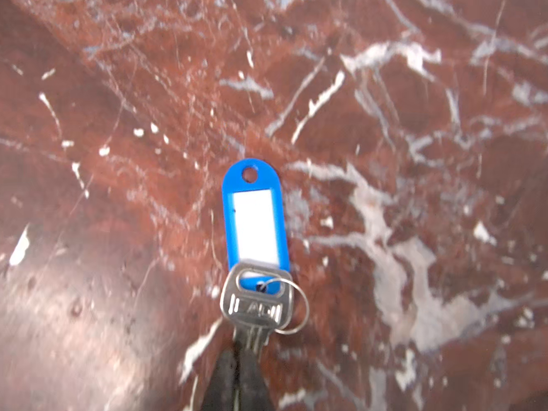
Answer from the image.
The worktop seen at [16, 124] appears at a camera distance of 9 centimeters.
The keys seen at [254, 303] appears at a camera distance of 10 centimeters.
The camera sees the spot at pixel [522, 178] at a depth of 13 centimeters.
